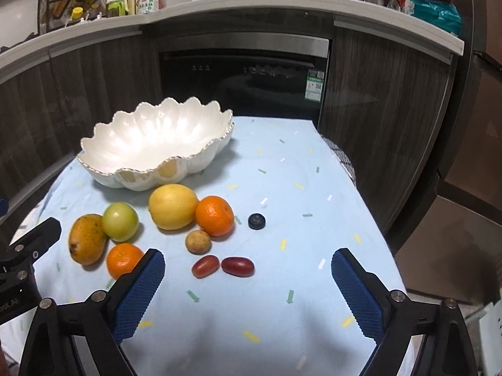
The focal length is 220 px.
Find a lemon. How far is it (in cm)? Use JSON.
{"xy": [173, 204], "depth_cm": 22.7}
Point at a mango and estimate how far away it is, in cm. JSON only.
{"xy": [87, 237], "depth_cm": 18.7}
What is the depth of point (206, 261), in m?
0.20
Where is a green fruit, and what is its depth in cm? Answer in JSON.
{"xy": [120, 220], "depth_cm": 21.2}
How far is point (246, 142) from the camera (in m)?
0.42
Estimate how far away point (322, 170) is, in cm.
34.3
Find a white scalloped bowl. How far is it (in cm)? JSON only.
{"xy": [153, 145], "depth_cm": 40.4}
